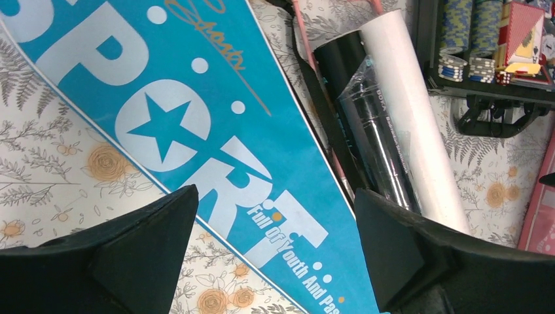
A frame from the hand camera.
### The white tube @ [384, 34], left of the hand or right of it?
right

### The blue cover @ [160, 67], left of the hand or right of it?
left

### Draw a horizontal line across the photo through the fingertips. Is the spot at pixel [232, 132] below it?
no

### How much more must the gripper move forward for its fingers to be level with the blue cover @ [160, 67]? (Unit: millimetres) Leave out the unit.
194

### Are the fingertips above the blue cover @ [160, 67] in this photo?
no

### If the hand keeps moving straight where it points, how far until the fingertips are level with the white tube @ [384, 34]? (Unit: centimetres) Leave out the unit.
26.2

